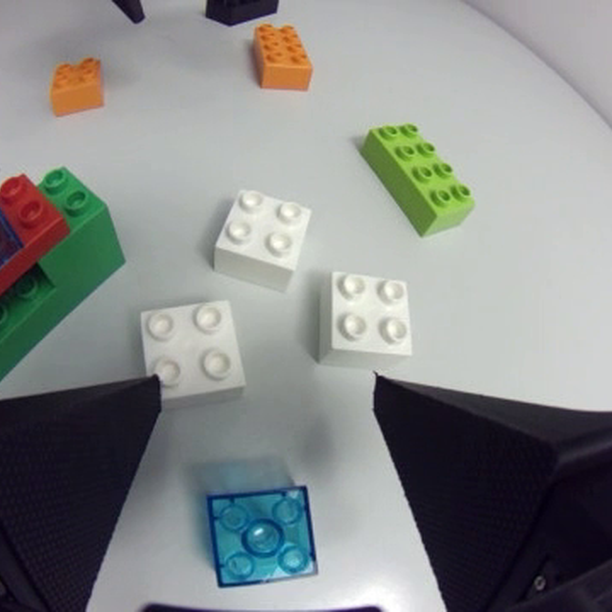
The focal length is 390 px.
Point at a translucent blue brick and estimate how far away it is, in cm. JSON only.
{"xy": [259, 521], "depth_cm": 10.1}
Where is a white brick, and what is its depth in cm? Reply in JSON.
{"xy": [259, 245], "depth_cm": 14.5}
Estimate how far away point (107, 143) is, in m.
0.188
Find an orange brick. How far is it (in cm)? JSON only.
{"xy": [284, 68], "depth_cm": 21.5}
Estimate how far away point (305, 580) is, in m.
0.107
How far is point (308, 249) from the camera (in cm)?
17.2
